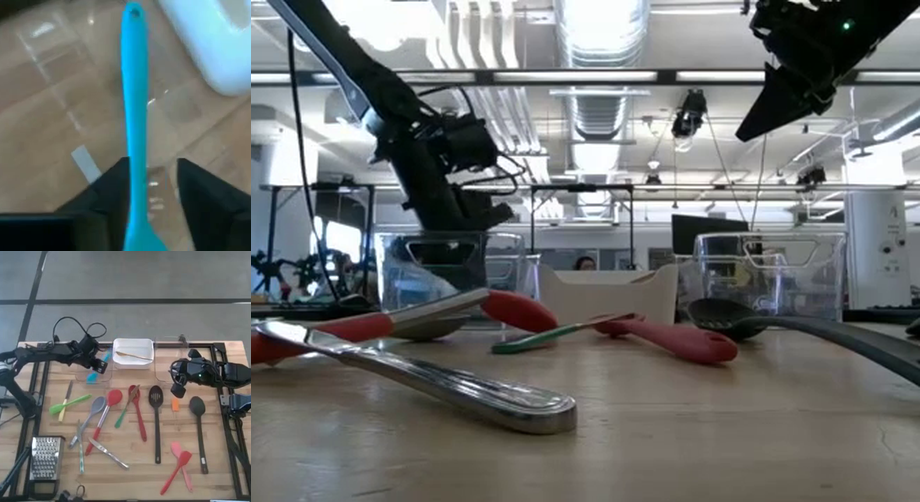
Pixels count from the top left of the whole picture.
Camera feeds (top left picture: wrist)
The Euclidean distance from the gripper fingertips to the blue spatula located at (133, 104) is 5.1 cm.
